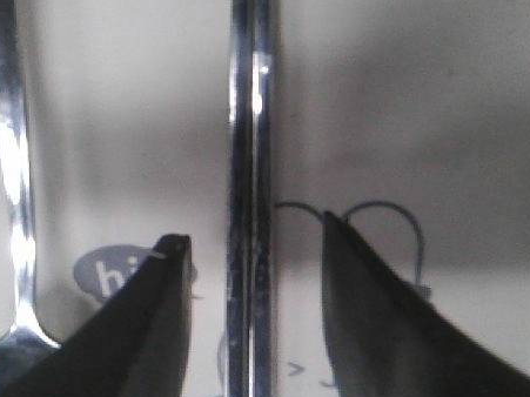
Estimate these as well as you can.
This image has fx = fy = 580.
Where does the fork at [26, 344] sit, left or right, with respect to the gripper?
left
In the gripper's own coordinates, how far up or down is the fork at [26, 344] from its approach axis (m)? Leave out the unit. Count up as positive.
-0.030
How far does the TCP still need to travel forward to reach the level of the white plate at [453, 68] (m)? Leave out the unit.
0.030
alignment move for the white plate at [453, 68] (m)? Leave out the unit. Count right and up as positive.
[0.043, 0.035]
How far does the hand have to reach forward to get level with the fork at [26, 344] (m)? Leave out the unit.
0.014
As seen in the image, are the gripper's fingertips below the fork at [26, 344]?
no
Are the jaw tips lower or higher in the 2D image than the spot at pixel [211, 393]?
higher
